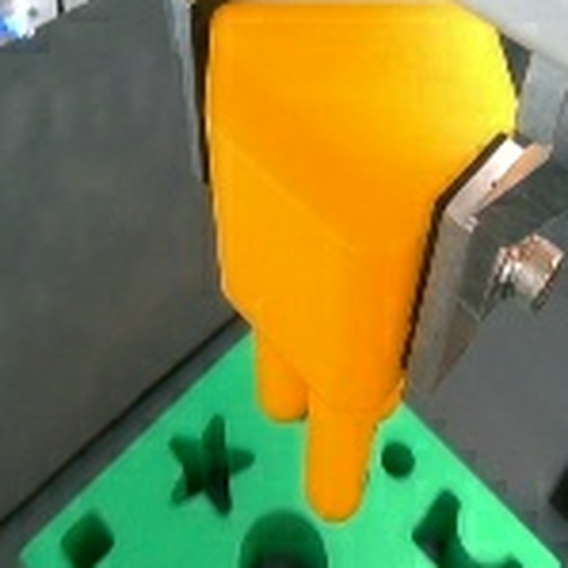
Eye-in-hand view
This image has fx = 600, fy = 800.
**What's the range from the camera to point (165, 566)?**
Its depth is about 334 mm.

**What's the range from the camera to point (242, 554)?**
Its depth is about 347 mm.

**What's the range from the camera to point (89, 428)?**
Its depth is about 424 mm.

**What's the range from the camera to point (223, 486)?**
Its depth is about 412 mm.

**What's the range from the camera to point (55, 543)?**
Its depth is about 340 mm.

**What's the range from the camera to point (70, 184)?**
Its depth is about 399 mm.

